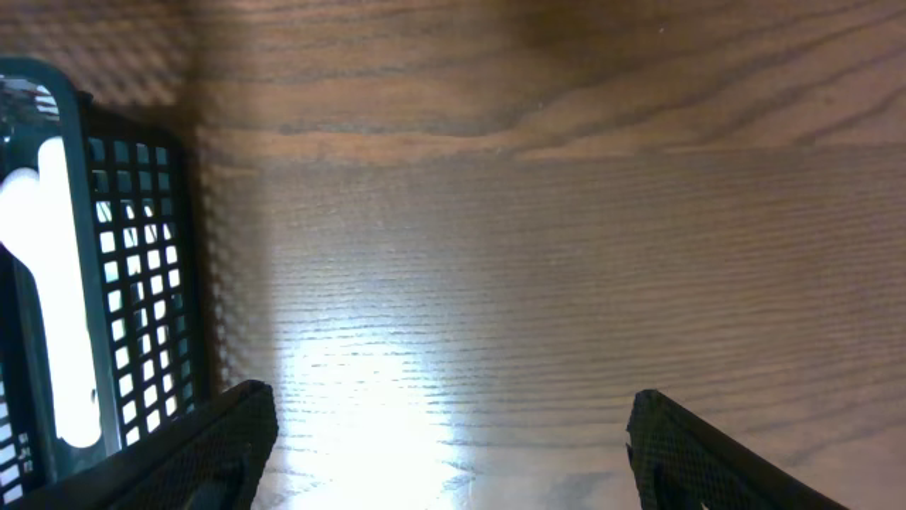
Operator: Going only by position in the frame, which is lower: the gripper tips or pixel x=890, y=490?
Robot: In the frame, pixel x=890, y=490 appears lower than the gripper tips.
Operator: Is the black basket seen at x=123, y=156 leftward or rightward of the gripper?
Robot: left
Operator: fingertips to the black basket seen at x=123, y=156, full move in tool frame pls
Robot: Go 138mm to the left, 28mm up and 119mm forward.
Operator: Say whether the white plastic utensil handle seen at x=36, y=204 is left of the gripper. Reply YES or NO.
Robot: YES
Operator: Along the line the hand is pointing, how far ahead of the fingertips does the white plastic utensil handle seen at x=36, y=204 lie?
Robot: 155mm along the approach axis.
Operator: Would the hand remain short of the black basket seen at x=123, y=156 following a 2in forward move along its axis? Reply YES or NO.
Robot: YES
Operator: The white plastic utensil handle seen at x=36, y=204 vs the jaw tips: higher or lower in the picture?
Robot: In the picture, the white plastic utensil handle seen at x=36, y=204 appears higher than the jaw tips.
